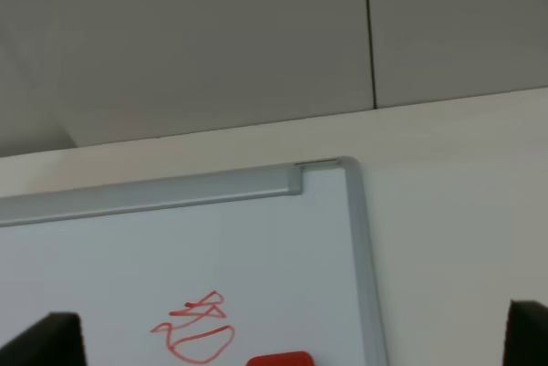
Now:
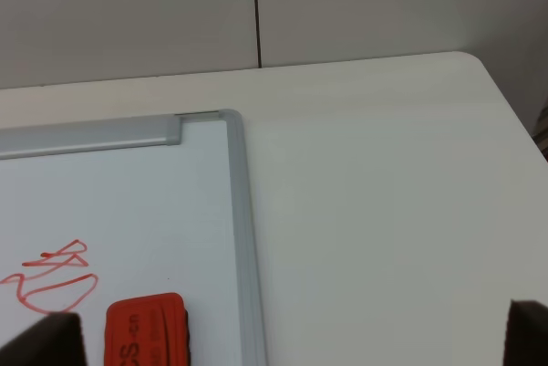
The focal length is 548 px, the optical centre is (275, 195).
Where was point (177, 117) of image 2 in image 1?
[297, 166]
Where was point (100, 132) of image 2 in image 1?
[229, 183]
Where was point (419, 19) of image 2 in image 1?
[544, 53]
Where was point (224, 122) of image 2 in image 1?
[343, 170]
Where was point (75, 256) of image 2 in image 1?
[214, 307]
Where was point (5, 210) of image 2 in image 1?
[151, 261]
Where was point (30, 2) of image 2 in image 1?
[166, 67]
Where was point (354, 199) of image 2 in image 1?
[478, 253]
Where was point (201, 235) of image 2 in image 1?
[326, 290]
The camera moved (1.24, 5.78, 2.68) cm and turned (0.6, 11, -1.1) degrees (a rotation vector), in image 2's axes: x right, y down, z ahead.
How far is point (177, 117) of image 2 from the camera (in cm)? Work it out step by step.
Match in image 1: (297, 166)
Lens distortion: small
With the camera's turn undone = (297, 166) rotated by (-0.6, -11, 1.1) degrees = (192, 171)
Disparity in y = 171 - 117 = 54 px
Pixels from centre = 171 - 195 = -24 px
Depth = (focal length × move down - pixels from centre × move ahead) / disparity = (548 × 5.78 - (-24) × 2.68) / 54 = (3167.44 - (-64.32)) / 54 = 3231.76 / 54 = 59.8 cm
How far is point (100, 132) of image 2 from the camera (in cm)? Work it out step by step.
Match in image 1: (229, 183)
Lens distortion: small
With the camera's turn undone = (229, 183) rotated by (-0.6, -11, 1.1) degrees = (120, 186)
Disparity in y = 186 - 132 = 54 px
Pixels from centre = 186 - 195 = -9 px
Depth = (focal length × move down - pixels from centre × move ahead) / disparity = (548 × 5.78 - (-9) × 2.68) / 54 = (3167.44 - (-24.12)) / 54 = 3191.56 / 54 = 59.1 cm
